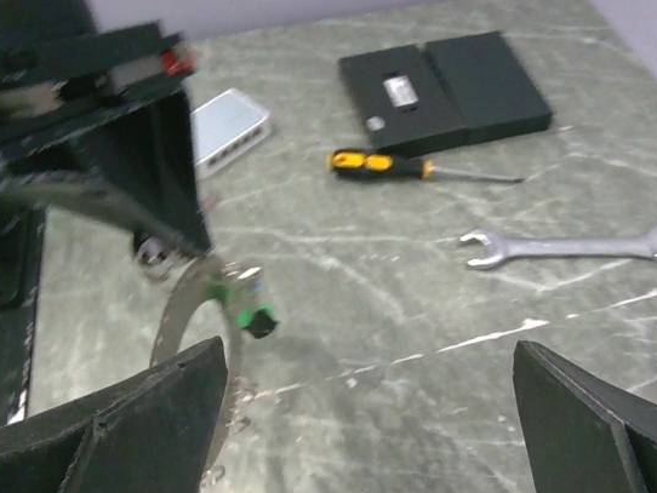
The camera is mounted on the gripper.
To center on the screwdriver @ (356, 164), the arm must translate left.
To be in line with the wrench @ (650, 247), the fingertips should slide 9.9 inches right.
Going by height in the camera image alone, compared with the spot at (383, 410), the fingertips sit higher.
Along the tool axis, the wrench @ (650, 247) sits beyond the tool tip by 10.6 inches.
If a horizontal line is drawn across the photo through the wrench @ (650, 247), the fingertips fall below it.
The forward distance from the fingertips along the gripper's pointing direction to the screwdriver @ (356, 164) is 13.8 inches.
